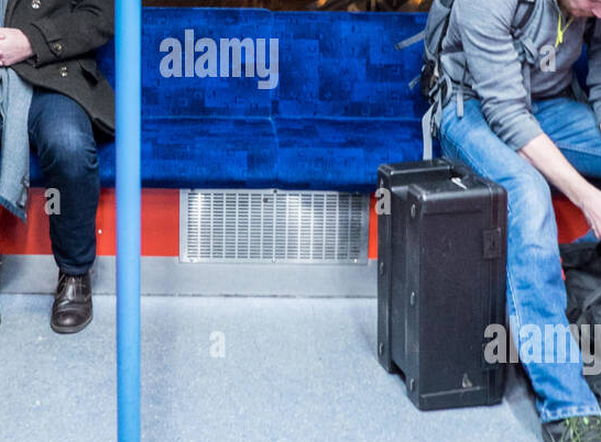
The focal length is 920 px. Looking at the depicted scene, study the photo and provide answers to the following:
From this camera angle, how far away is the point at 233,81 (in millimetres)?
3337

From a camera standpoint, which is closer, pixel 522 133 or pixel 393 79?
pixel 522 133

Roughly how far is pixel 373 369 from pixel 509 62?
0.91m

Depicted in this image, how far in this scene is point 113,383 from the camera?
2433mm

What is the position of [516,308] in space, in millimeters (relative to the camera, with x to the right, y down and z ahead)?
(519, 205, 2319)

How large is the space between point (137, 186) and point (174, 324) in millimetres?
1462

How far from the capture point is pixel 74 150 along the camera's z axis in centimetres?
262

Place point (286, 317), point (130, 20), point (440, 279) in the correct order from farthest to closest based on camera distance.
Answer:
point (286, 317) → point (440, 279) → point (130, 20)

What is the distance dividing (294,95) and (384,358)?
1167 millimetres

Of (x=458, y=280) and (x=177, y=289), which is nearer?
(x=458, y=280)

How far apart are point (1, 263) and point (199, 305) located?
0.65 metres

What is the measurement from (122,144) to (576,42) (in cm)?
159

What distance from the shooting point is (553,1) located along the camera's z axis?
2423 mm

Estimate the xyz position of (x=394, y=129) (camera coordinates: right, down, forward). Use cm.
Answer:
(32, -32, 314)

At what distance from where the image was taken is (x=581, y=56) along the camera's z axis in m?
2.73

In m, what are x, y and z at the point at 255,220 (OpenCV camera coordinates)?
(-0.15, 0.00, 2.96)

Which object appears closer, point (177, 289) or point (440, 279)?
point (440, 279)

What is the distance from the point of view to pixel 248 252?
3011mm

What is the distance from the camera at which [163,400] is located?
2.37 metres

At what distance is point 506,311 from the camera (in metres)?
2.42

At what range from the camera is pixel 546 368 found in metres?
2.23

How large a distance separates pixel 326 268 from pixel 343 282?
7cm

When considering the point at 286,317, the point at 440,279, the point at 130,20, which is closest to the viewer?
the point at 130,20
